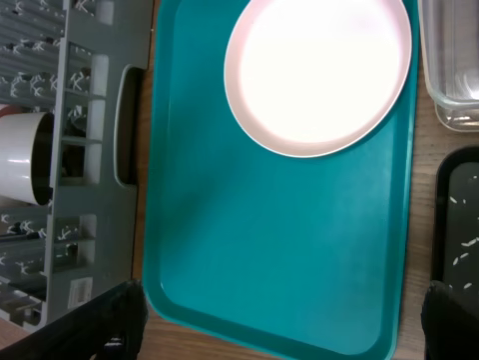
Input: How far left or right of the fingertips is the white cup located at x=18, y=151? Roughly is fine.
Output: left 29 cm
Input: What's the along-axis gap between the gripper tips and the white cup located at x=18, y=151? Roughly is fine.
Output: 26 cm
